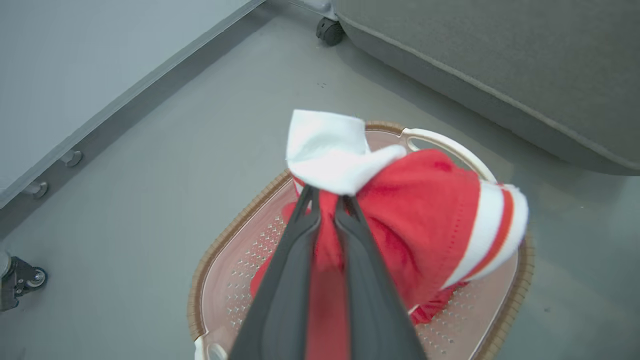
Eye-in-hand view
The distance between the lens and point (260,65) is 558 millimetres.
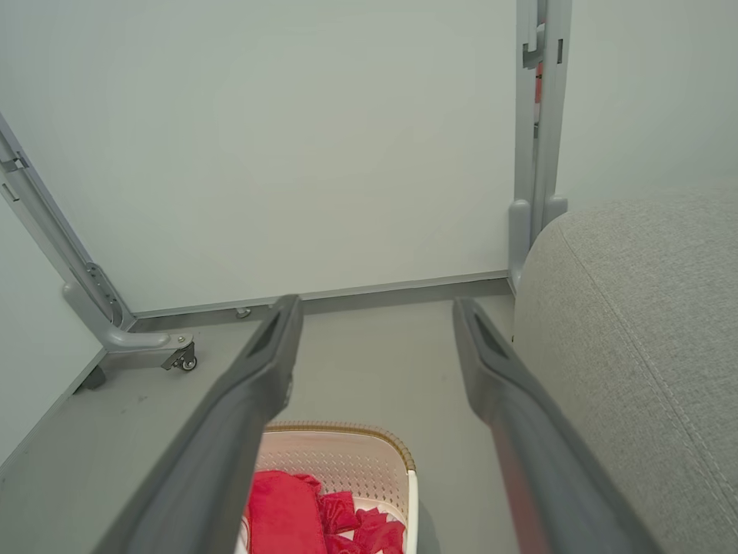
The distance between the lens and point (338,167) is 713 millimetres.
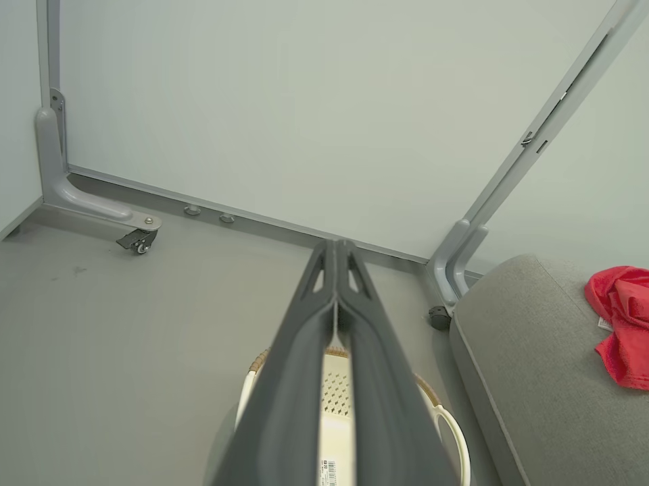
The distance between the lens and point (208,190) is 773 millimetres.
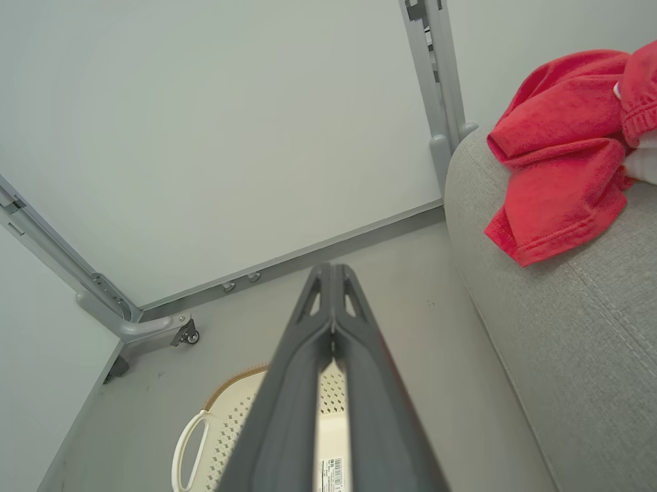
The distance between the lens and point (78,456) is 745 millimetres.
